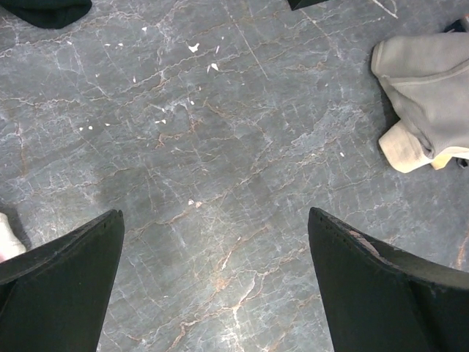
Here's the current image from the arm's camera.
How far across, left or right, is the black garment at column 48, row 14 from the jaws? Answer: From here, 13.1 centimeters left.
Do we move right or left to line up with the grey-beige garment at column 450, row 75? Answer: Right, no doubt.
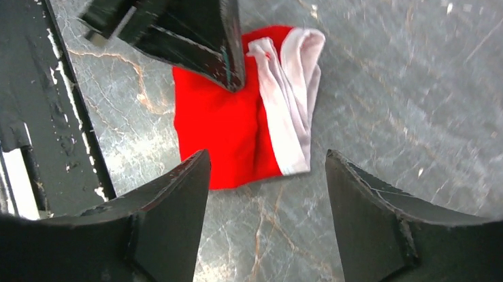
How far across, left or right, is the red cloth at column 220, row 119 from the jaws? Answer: From here, 3.4 centimeters left.
